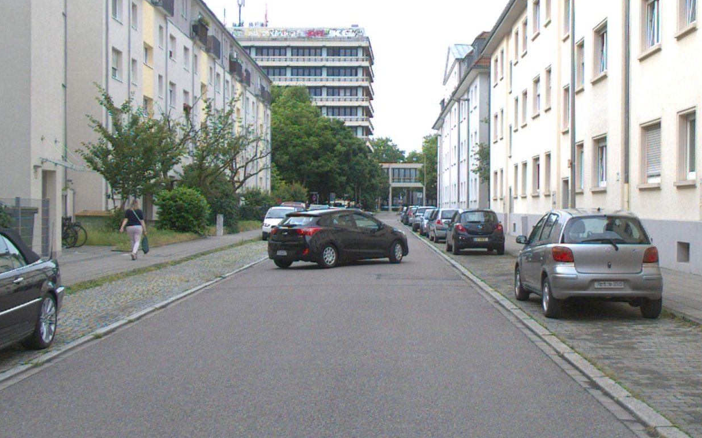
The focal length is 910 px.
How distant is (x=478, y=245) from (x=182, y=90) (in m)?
34.4

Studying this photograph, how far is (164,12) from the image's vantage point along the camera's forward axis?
53.7m

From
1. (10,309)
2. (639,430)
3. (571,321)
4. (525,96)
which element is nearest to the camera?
(639,430)

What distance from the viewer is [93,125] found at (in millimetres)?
42997

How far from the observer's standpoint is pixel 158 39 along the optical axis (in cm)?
5325

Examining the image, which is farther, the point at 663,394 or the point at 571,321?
the point at 571,321

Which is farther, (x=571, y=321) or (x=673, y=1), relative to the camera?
(x=673, y=1)

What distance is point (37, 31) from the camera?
23952mm

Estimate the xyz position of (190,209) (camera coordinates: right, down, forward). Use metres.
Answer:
(-6.79, -0.37, 39.26)

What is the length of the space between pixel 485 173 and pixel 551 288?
44.9 m

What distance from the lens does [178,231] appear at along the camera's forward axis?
39852mm

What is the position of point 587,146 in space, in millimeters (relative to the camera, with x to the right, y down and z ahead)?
(7209, -2087, 27453)

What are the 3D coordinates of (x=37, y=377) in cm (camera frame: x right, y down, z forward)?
(-301, 145, 900)

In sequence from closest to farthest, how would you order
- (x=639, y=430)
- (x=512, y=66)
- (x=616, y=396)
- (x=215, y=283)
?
1. (x=639, y=430)
2. (x=616, y=396)
3. (x=215, y=283)
4. (x=512, y=66)

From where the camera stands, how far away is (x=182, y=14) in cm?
6066

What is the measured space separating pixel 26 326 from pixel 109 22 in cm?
3627

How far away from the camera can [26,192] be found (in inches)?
931

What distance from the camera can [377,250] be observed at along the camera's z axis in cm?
2415

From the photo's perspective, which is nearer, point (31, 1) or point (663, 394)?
point (663, 394)

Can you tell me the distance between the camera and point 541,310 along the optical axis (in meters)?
13.6

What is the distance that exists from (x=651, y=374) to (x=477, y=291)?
8.17 m

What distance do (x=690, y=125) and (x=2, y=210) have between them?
14.5 meters

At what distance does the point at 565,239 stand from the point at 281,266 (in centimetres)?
1194
